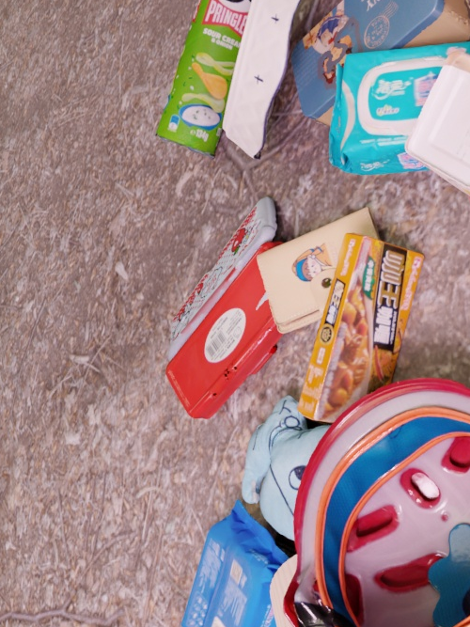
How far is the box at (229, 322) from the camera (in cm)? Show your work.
Endpoints: (270, 198), (195, 418)
Physical size: about 23.6 cm
Size in the image = sqrt((270 - 195)^2 + (418 - 198)^2) = 232 px
Focal length: about 860 px
Depth = focal length * physical size / size in the image = 860 * 23.6 / 232 = 87.5 cm
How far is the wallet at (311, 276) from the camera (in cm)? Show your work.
Endpoints: (263, 286), (377, 237)
Physical size: about 11.1 cm
Size in the image = sqrt((377 - 263)^2 + (286 - 237)^2) = 124 px
Depth = focal length * physical size / size in the image = 860 * 11.1 / 124 = 77.0 cm
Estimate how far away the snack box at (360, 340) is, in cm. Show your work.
Endpoints: (380, 240), (331, 423)
Physical size: about 15.6 cm
Size in the image = sqrt((380 - 331)^2 + (423 - 240)^2) = 189 px
Depth = focal length * physical size / size in the image = 860 * 15.6 / 189 = 71.0 cm
